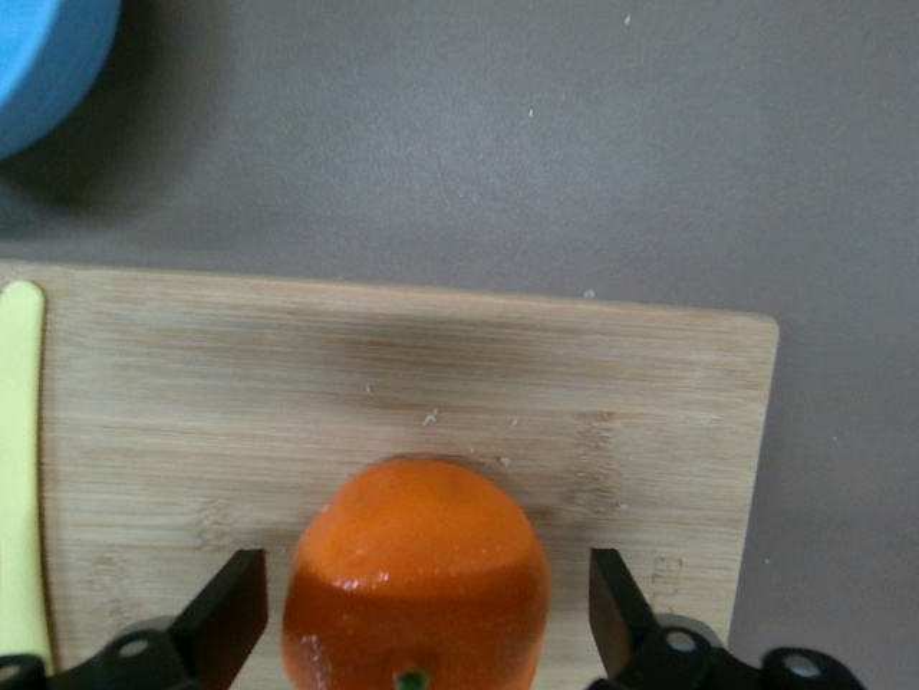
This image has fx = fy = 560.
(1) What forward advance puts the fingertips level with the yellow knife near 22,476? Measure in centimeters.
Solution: Close to 1.1 centimeters.
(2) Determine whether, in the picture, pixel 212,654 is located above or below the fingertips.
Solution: Pixel 212,654 appears below the fingertips in the picture.
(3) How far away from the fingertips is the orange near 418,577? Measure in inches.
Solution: It measures 1.3 inches.
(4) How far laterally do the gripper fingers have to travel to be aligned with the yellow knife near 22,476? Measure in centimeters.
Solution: I'd say 12.9 centimeters to the left.
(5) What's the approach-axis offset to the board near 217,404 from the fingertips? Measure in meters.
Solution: 0.015 meters or so.
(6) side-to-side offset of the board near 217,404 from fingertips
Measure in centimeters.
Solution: About 6.8 centimeters to the left.
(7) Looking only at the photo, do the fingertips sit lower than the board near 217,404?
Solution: Yes.
